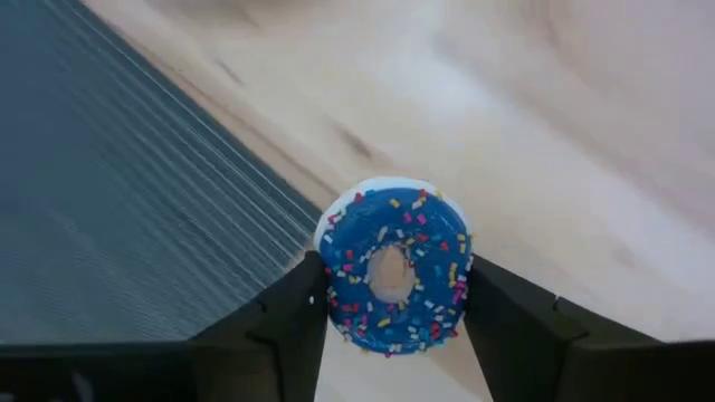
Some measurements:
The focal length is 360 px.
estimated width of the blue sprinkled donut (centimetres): 3.8
